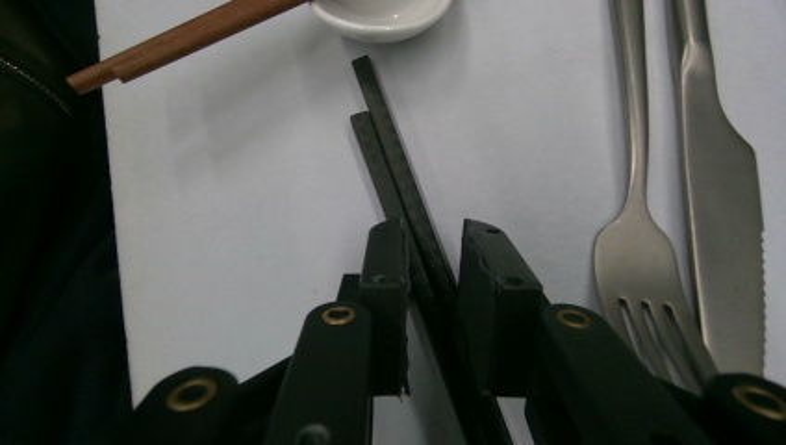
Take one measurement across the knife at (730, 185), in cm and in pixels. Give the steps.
Actual size: about 2.0 cm
Endpoints: (684, 190), (758, 183)
Size in the image = sqrt((758 - 684)^2 + (190 - 183)^2) = 74 px
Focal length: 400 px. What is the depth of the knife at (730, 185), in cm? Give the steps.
Distance = focal length * actual size / size in the image = 400 * 2.0 / 74 = 10.8 cm
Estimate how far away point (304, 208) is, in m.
0.12
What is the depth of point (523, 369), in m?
0.07
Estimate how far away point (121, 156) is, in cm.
12.3
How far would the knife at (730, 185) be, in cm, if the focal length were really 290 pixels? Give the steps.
Distance = focal length * actual size / size in the image = 290 * 2.0 / 74 = 7.8 cm
